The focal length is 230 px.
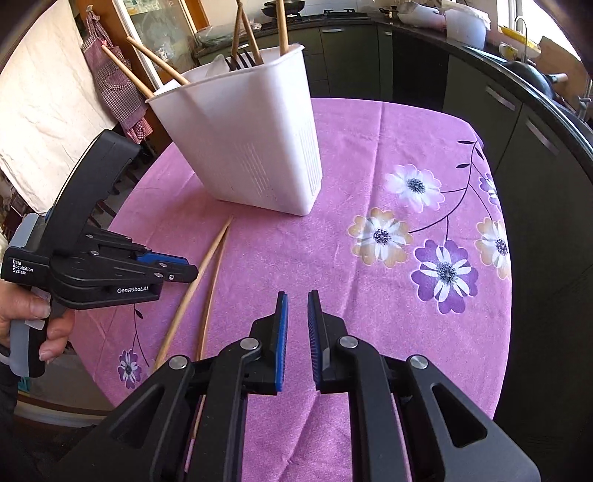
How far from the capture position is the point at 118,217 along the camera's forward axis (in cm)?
32.9

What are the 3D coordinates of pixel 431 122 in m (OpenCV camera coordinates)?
(0.227, -0.202, 0.289)

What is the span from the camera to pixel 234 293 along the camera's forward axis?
0.211 meters

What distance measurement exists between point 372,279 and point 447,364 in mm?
104

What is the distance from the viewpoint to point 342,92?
145.4 centimetres

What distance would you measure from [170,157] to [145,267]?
1.111 ft

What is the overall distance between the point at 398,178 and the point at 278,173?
14.7cm

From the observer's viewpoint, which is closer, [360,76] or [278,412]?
[278,412]

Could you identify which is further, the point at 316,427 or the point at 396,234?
the point at 396,234

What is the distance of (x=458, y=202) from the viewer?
0.208 metres

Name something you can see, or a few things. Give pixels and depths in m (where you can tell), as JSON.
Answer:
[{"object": "checked apron", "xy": [122, 92]}, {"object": "white slotted utensil holder", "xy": [252, 141], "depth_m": 0.160}, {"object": "dark fork", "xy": [249, 59], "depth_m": 0.145}]

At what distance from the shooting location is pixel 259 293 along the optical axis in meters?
0.206

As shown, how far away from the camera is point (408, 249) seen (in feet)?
0.644

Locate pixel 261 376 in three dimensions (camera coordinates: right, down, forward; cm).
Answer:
(-1.1, 4.4, 6.7)

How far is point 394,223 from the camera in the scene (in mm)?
213

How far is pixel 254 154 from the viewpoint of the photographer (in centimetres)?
17.3

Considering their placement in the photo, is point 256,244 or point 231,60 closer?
point 231,60

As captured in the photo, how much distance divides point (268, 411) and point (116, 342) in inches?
8.33
